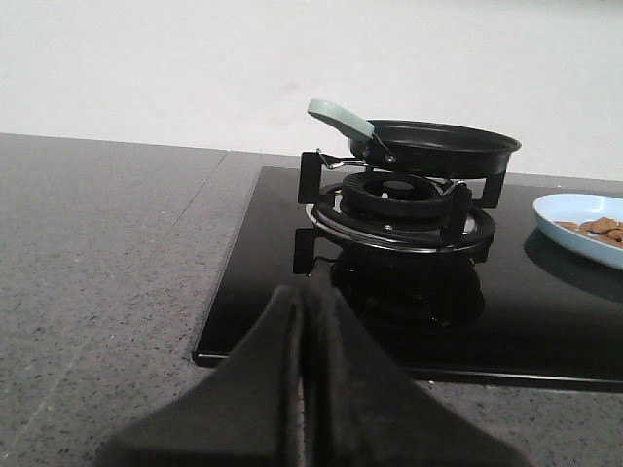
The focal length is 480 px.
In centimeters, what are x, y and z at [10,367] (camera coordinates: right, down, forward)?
(-15.2, 7.8, 24.1)

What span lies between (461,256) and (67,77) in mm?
603

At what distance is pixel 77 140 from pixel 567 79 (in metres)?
0.730

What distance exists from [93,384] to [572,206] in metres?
0.491

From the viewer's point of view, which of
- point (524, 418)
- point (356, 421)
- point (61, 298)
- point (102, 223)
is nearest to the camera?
point (356, 421)

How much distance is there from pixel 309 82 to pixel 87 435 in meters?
0.576

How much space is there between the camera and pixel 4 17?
2.173ft

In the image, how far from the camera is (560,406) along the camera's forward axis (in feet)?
0.801

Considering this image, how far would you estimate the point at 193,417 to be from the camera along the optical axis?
6.3cm

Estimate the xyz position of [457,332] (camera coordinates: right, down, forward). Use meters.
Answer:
(0.089, 0.074, 0.293)

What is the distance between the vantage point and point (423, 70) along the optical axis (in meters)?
0.694

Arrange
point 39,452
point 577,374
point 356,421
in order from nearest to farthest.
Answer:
point 356,421, point 39,452, point 577,374

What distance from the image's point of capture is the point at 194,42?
676 mm

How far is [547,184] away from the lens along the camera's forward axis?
2.239 feet

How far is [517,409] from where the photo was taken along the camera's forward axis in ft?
0.785

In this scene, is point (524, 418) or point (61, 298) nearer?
point (524, 418)

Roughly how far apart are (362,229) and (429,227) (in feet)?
0.204

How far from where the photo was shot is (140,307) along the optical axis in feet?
0.985

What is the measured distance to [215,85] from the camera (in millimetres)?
697

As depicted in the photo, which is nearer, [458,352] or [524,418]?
[524,418]

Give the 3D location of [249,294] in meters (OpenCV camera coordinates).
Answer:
(-0.042, 0.055, 0.318)

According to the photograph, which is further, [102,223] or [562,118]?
[562,118]

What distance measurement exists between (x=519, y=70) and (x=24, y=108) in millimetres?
723
